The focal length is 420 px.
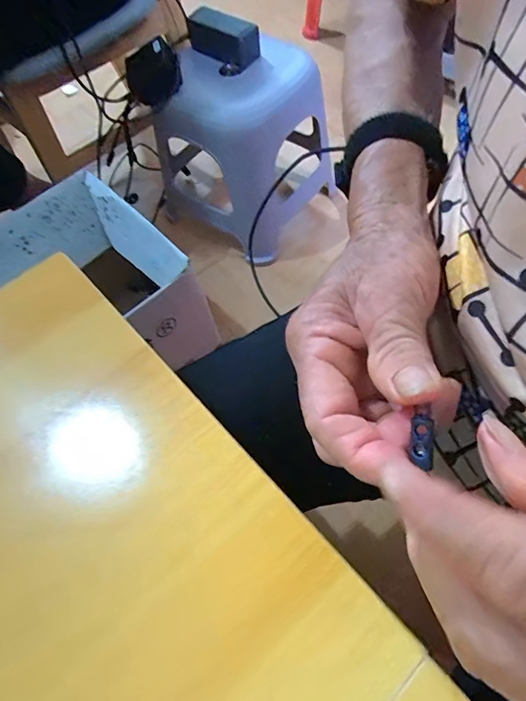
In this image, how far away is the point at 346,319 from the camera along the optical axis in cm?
18.2

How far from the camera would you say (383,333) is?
0.542 feet

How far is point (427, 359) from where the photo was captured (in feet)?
0.50

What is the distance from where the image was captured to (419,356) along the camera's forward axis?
15.5cm

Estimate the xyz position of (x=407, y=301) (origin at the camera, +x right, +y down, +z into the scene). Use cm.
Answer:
(5.8, -1.9, 16.6)

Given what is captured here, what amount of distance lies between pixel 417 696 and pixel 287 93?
0.81 metres

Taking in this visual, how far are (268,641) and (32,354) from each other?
616mm

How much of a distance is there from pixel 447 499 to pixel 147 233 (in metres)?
0.59

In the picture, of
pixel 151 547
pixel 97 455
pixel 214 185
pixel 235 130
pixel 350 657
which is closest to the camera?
pixel 350 657

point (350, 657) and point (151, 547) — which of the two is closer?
point (350, 657)

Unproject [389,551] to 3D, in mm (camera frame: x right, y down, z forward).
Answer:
(55, 87, 182)

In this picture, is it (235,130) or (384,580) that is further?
(235,130)

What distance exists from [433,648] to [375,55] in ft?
1.04

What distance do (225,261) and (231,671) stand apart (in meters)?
0.82

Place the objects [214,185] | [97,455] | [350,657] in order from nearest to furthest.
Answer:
[350,657], [97,455], [214,185]

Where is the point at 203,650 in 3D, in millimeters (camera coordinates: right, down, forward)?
(-24, 121, 174)

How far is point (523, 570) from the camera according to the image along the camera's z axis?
0.309ft

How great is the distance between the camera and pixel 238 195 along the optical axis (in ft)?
2.62

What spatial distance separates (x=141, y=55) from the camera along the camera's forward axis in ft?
2.25

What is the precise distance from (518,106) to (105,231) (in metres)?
0.70

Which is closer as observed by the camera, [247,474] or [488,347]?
[488,347]

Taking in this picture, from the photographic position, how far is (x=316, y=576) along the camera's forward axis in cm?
18.2

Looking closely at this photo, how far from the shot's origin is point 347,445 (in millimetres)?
156
